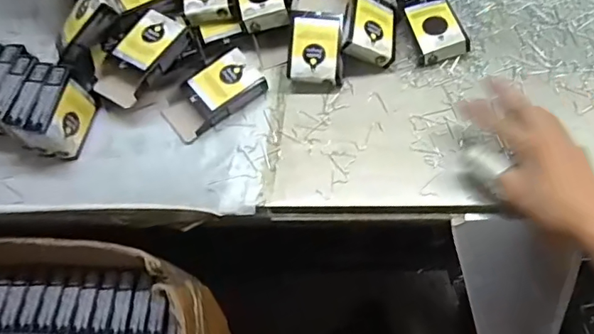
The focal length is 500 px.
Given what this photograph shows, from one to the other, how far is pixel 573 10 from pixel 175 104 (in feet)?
1.426

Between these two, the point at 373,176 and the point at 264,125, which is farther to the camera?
the point at 264,125

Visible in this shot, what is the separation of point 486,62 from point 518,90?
5.1 cm

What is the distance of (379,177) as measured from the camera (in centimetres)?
45.9

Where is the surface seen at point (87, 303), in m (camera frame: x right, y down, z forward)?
(-0.210, 0.140, 0.555)

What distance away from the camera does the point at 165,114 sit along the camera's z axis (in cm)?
53.4

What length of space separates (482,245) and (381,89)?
18.4cm

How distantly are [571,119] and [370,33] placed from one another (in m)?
0.215

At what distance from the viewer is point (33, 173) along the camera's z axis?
53.0 centimetres

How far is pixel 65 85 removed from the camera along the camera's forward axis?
1.650 feet

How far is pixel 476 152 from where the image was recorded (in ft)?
1.368

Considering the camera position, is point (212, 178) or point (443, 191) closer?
point (443, 191)

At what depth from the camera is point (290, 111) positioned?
512 mm

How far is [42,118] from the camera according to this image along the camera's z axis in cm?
48.7

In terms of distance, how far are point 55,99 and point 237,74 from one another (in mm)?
165

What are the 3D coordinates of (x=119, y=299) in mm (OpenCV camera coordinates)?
(-178, 136, 549)

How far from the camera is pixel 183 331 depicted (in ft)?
1.513

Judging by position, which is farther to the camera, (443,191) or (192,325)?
(192,325)

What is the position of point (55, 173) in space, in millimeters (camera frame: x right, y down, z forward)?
(-228, 5, 526)

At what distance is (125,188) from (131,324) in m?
0.140

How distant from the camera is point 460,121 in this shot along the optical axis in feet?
1.526
